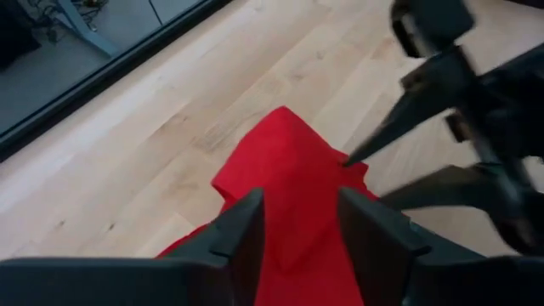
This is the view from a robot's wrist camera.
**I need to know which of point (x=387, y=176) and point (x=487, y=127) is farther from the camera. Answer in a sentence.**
Point (x=387, y=176) lies farther out.

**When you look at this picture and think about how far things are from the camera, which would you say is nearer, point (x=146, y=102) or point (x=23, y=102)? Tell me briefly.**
Closer: point (x=146, y=102)

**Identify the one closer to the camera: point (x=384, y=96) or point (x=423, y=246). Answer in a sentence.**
Point (x=423, y=246) sits closer.

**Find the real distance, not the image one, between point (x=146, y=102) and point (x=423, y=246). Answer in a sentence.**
I'd say 35.7cm.

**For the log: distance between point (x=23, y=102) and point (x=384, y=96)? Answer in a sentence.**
They're about 225.0cm apart.

